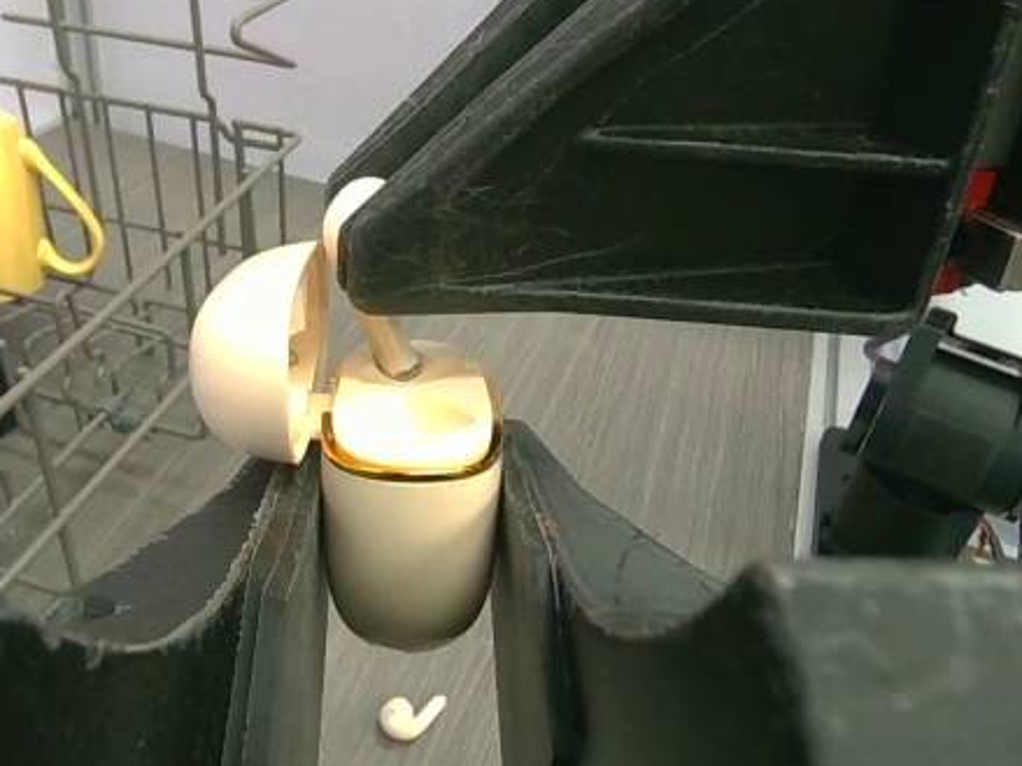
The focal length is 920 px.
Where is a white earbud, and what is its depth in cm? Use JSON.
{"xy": [399, 722], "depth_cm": 38.6}
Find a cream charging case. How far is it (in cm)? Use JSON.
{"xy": [410, 448], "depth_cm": 10.7}
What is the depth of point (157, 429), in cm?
53.0
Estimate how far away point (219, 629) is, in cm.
6.6
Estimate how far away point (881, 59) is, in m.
0.12
